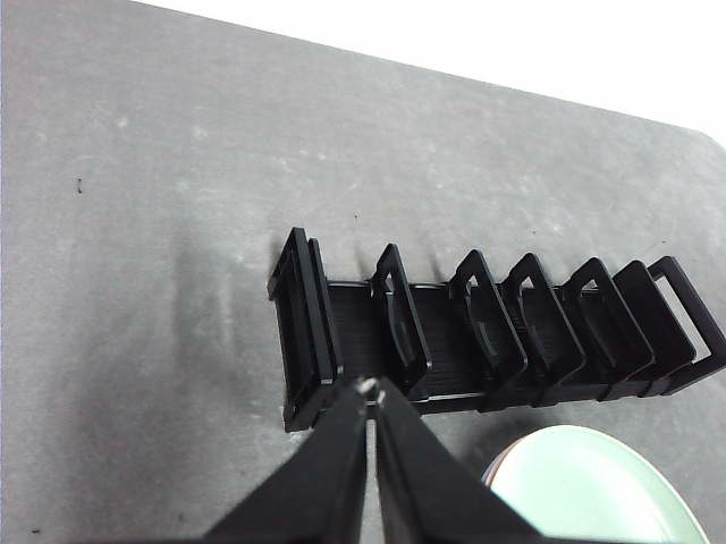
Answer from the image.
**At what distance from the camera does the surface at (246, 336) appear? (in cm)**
38.6 centimetres

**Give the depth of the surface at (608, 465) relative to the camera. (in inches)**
16.2 inches

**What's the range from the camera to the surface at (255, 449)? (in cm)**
34.1 centimetres

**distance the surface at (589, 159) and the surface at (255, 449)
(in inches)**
25.3 inches

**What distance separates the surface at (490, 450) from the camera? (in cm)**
40.9 centimetres

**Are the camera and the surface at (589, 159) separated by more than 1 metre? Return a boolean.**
false

